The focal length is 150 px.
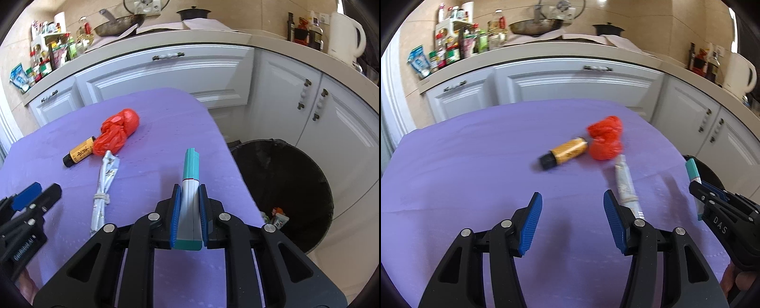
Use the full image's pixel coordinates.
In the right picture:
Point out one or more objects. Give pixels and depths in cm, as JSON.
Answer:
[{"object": "black cap", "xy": [548, 161], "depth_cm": 18.4}, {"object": "rolled white wrapper", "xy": [626, 187], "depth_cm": 15.9}, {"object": "crumpled red bag", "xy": [605, 141], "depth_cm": 19.3}]

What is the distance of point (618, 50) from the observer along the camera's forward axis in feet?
1.523

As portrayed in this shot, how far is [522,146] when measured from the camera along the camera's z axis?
0.227 meters

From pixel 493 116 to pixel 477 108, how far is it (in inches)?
12.66

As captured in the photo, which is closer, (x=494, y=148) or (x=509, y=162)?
(x=509, y=162)

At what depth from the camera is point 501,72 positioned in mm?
405

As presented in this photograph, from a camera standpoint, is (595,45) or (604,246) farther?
(595,45)

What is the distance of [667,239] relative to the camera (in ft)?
0.212

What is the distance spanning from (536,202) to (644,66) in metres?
0.738

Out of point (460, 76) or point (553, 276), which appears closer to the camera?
point (553, 276)

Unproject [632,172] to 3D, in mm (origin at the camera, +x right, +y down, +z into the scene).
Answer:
(86, 19, 194)

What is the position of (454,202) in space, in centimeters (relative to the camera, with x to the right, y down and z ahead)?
(-15.7, 5.8, 14.1)

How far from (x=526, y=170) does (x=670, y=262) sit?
0.187 metres

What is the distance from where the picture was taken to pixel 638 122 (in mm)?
303

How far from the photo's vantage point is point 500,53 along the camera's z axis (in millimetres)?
380

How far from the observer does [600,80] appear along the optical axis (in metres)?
0.526

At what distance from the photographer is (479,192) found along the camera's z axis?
0.520 feet

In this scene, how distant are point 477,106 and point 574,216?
60.9cm
